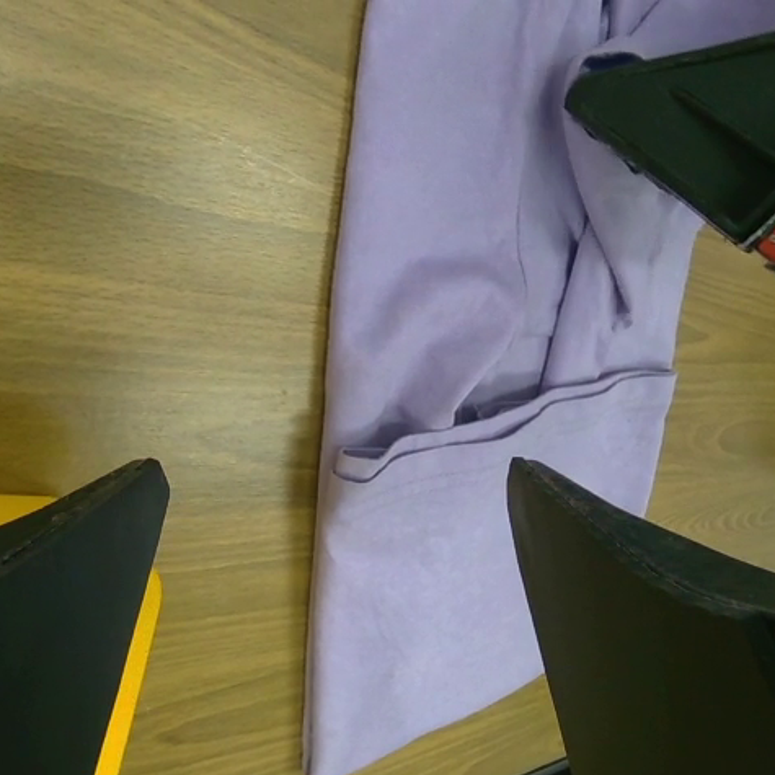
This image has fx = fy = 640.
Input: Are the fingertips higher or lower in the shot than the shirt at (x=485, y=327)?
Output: Lower.
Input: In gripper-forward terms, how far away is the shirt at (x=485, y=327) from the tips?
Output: Approx. 0.106 m.
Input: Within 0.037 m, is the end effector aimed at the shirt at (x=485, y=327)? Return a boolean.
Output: false
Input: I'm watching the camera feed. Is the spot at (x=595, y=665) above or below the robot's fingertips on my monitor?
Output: Below.
